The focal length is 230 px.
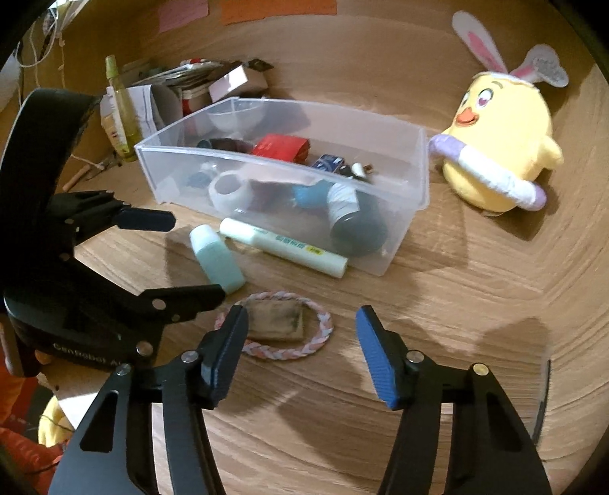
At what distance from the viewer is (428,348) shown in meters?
0.13

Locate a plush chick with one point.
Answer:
(502, 152)

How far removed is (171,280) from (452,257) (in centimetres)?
24.1

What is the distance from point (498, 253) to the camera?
0.596 feet

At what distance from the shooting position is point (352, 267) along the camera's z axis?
175mm

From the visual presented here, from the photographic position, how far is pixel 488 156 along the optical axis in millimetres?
155

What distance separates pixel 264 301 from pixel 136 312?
3.16 inches

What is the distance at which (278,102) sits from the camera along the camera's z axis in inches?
9.72

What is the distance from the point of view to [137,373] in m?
0.06

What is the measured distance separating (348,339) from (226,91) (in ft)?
1.21

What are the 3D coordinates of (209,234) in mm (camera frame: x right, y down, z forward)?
(-74, -15, 182)

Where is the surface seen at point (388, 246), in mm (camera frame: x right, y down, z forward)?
(56, -4, 144)

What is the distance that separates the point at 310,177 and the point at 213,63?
1.080ft

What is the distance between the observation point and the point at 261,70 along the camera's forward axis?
306mm

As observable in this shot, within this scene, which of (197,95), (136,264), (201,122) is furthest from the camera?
(197,95)

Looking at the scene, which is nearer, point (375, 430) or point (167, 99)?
point (375, 430)

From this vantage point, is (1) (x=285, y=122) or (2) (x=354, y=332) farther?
(1) (x=285, y=122)

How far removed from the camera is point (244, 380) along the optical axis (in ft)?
0.40
